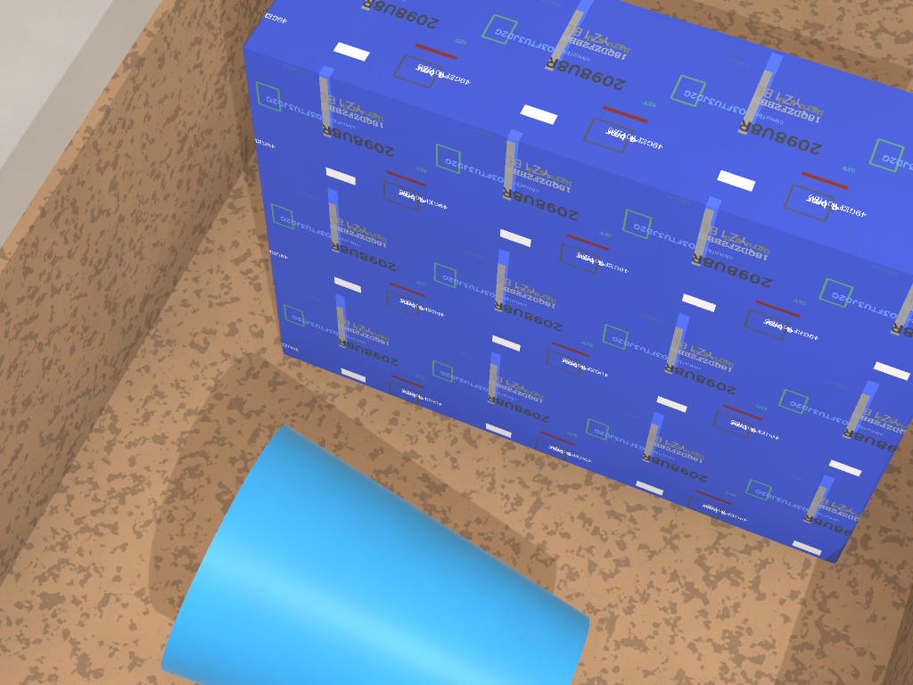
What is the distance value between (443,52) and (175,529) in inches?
8.18

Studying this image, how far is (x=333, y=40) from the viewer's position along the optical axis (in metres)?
0.45

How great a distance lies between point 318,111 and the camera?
0.45m

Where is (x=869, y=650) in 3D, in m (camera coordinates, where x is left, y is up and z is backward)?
(-0.140, -0.104, -0.529)

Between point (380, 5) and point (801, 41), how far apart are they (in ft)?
0.62

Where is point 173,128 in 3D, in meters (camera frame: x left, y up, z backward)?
(0.099, 0.075, -0.548)

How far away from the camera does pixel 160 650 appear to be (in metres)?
0.53

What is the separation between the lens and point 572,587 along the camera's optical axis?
1.776 feet

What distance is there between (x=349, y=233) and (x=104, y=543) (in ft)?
0.49

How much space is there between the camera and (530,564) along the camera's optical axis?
54.5 centimetres

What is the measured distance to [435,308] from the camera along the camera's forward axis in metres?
0.51

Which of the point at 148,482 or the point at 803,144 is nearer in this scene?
the point at 803,144

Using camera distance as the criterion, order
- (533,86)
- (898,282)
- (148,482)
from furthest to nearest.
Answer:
(148,482) > (533,86) > (898,282)

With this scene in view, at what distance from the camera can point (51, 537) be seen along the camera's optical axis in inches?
21.78

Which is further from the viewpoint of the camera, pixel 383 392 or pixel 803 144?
pixel 383 392

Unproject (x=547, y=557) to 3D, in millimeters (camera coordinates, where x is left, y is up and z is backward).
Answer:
(-32, -75, -547)

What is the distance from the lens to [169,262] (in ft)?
1.92

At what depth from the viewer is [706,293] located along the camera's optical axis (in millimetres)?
447

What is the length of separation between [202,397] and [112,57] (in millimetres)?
167

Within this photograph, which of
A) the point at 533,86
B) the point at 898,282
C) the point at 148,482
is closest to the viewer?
the point at 898,282

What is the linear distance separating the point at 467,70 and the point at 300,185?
7.4 centimetres

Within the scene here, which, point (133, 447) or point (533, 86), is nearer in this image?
point (533, 86)

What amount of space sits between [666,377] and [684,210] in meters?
0.08
